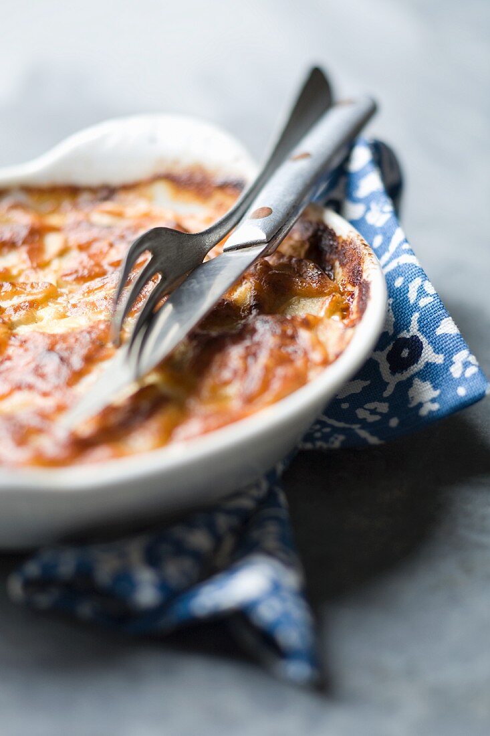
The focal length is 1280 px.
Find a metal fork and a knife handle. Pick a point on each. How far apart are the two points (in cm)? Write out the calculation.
Metal fork: at (199, 243), depth ≈ 53.6 cm
Knife handle: at (301, 176), depth ≈ 56.4 cm
Offset in the image plane ≈ 5.5 cm
Depth offset = 56.4 - 53.6 = 2.8 cm
Straight-line distance = sqrt(offset in the image plane^2 + depth offset^2) = sqrt(5.5^2 + 2.8^2) = 6.2 cm
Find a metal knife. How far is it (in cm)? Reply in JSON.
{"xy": [236, 250], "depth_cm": 53.1}
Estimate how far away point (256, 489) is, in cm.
48.7
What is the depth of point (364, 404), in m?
0.54
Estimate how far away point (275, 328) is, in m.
0.50
